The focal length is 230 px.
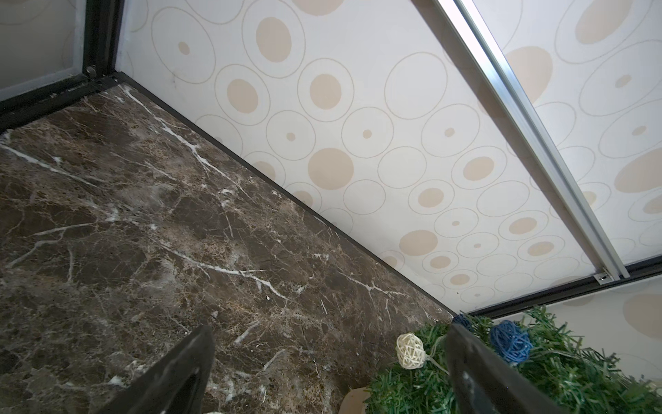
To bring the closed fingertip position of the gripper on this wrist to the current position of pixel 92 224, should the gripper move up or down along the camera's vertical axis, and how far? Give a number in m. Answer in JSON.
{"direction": "up", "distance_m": 0.031}

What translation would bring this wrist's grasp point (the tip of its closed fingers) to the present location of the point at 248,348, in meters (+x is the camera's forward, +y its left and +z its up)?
(0.221, 0.109, -0.131)

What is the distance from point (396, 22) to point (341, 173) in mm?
275

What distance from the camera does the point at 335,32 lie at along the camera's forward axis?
0.365m

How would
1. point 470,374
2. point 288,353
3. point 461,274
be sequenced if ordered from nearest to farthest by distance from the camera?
point 470,374 < point 288,353 < point 461,274

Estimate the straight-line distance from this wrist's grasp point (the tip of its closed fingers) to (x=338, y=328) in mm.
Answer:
382

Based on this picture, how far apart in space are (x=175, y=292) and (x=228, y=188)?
0.190 metres

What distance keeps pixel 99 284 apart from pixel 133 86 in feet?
1.107

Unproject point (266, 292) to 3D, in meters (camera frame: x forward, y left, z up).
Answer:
(0.376, 0.100, -0.130)

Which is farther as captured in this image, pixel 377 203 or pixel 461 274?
pixel 461 274

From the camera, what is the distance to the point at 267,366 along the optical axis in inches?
12.64

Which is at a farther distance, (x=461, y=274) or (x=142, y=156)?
(x=461, y=274)

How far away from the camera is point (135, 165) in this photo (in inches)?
13.26

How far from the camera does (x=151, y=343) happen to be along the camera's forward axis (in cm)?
25.3

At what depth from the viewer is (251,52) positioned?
39.3 centimetres

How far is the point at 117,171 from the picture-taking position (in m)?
0.317

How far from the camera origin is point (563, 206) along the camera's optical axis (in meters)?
0.531

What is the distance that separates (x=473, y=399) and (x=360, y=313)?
0.447 metres

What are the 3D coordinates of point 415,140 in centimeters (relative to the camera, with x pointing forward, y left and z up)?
(47.0, -17.7, 12.6)

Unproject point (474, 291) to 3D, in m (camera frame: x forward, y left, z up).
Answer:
(0.781, -0.494, -0.268)

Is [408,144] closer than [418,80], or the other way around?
[418,80]

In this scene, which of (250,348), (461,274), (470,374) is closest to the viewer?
(470,374)

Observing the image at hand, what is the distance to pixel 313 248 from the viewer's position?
1.647 ft

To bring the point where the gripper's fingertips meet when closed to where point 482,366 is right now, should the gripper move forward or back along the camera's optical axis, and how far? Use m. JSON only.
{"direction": "back", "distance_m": 0.022}

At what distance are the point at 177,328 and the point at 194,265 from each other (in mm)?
76

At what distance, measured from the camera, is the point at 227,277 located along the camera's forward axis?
0.346 metres

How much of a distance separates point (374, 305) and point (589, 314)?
0.643m
